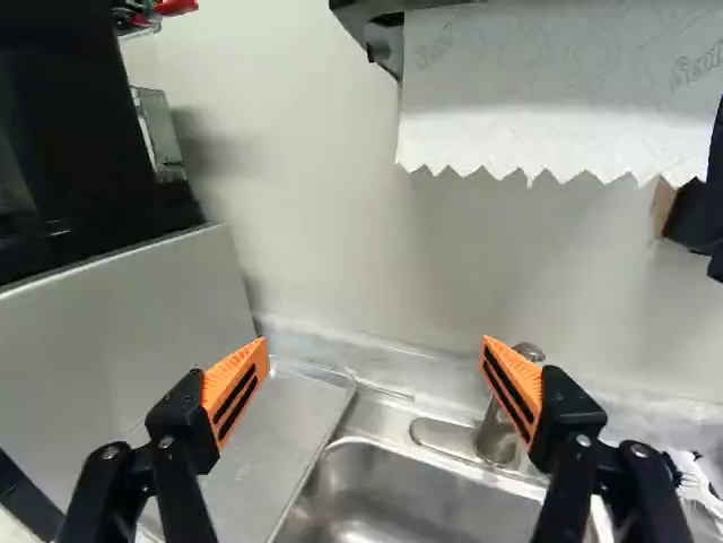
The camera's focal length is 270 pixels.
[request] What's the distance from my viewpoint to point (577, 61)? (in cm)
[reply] About 15.9 cm
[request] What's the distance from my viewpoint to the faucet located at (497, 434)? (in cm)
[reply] About 37.1 cm
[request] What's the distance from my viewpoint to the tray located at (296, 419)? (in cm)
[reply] About 48.6 cm
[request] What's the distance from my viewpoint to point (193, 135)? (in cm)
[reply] About 49.7 cm
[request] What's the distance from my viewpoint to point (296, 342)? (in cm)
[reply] About 58.9 cm
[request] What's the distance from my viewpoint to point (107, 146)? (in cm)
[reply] About 31.0 cm
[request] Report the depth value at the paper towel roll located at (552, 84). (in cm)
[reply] About 16.7 cm
